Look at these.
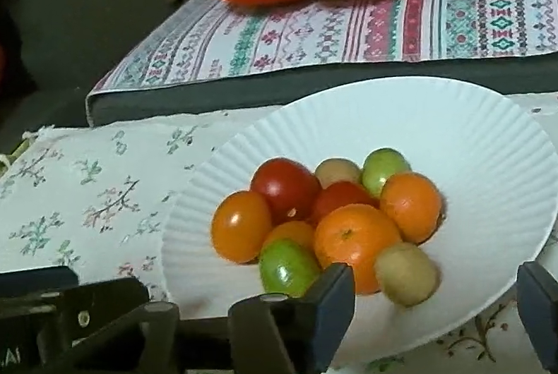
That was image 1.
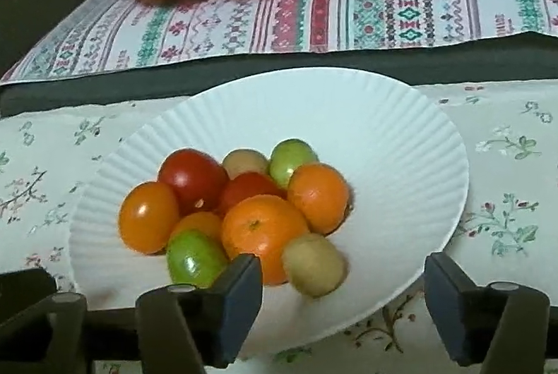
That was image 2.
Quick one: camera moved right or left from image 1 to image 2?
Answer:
Right
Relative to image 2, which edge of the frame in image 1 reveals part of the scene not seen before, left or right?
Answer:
Left
